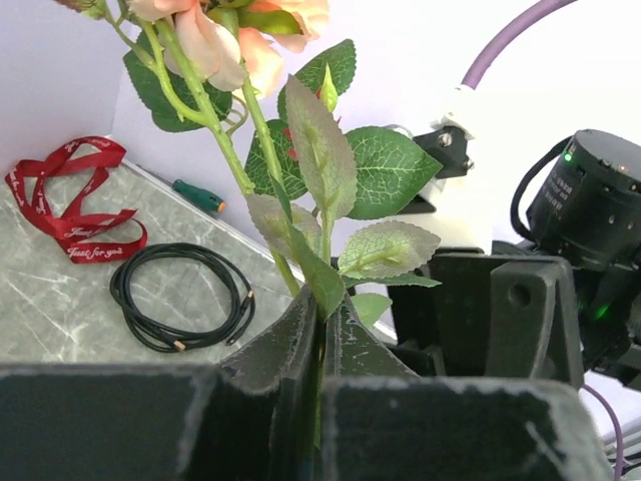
the point at (30, 218) range from camera = 21 in.
the point at (2, 76) depth value = 18 in.
camera range to the point at (18, 263) = 19 in.
estimated 3D distance, the point at (459, 203) to the point at (2, 76) = 20 in.
the point at (459, 203) distance from lens = 8 in.
Distance (the point at (168, 153), the point at (30, 218)) = 9 in.
the point at (197, 216) distance from lens = 26 in.
